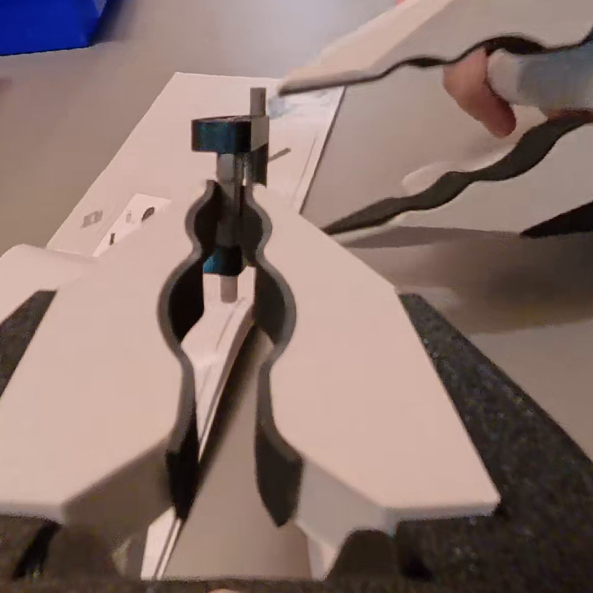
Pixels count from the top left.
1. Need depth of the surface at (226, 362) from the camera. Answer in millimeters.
roughly 222 millimeters
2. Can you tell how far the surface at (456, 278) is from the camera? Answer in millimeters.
roughly 272 millimeters
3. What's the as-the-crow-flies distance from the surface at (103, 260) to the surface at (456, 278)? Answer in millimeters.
roughly 203 millimeters
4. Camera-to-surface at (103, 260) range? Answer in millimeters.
roughly 101 millimeters
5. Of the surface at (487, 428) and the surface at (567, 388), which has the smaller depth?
the surface at (487, 428)
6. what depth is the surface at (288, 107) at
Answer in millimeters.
roughly 359 millimeters
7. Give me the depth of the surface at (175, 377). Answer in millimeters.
roughly 80 millimeters
